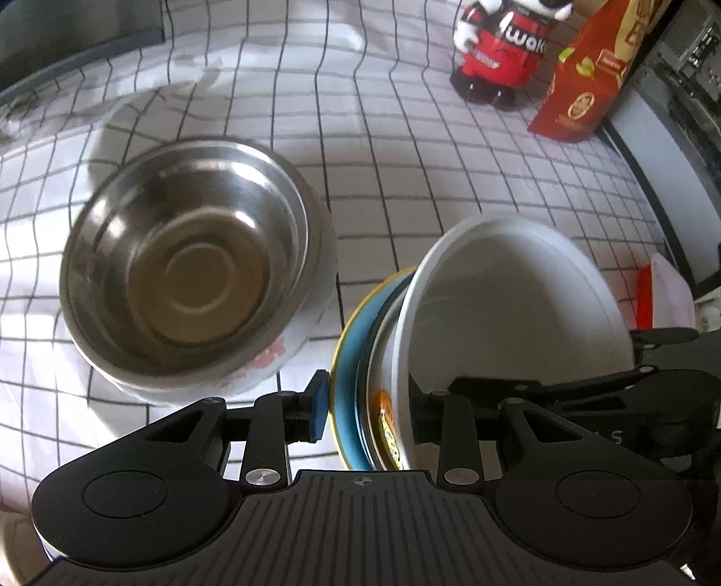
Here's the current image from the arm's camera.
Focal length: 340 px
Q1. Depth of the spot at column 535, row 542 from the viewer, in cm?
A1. 4.0 cm

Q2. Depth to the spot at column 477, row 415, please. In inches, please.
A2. 3.6 in

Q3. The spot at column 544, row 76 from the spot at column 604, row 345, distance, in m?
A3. 0.445 m

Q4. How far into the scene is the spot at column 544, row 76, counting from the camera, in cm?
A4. 36.7 cm

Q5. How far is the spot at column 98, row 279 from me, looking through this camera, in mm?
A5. 173 mm

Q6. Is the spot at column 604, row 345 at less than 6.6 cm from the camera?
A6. No

